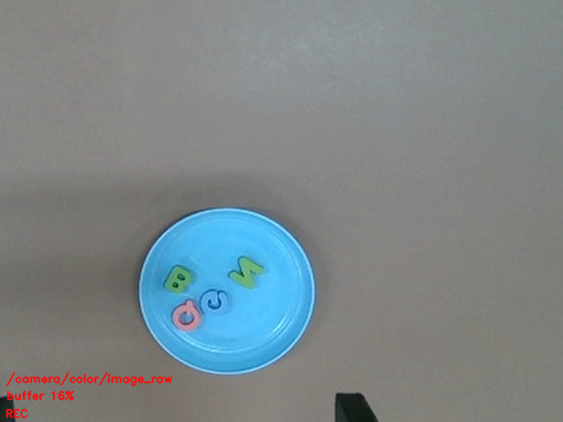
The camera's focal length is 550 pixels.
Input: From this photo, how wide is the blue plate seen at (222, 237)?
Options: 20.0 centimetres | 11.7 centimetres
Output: 20.0 centimetres
